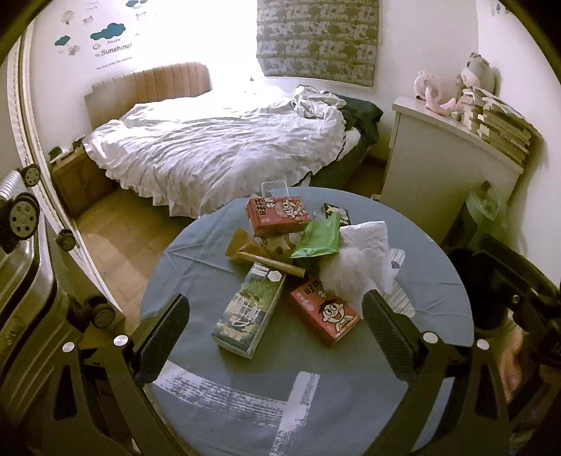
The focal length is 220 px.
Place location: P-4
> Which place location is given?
The place location given is P-4.
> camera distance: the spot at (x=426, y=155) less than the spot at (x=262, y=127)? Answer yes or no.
yes
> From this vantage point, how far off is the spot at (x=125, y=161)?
42.6 inches
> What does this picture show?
A bedroom with an unmade bed, a white cabinet and a round blue-grey table holding several small packages, seen past the black fingers of a gripper.
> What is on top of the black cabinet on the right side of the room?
The cabinet is white, not black, and it has a pink toy, a pale grey plush toy and a stack of items on top.
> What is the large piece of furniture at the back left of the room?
It is a bed with rumpled bedding on it.
